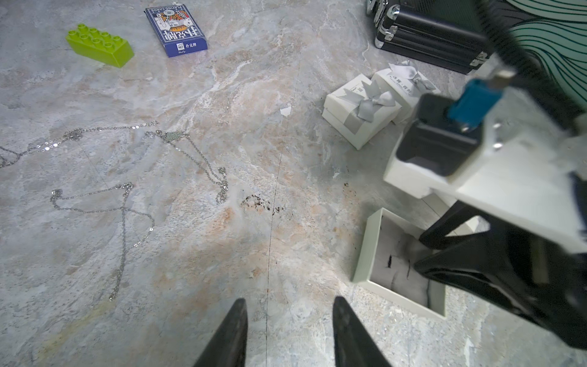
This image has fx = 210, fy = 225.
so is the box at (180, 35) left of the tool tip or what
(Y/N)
Y
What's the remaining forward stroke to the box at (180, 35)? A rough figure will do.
Roughly 30 cm.
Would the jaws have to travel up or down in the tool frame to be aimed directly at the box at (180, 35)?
Up.
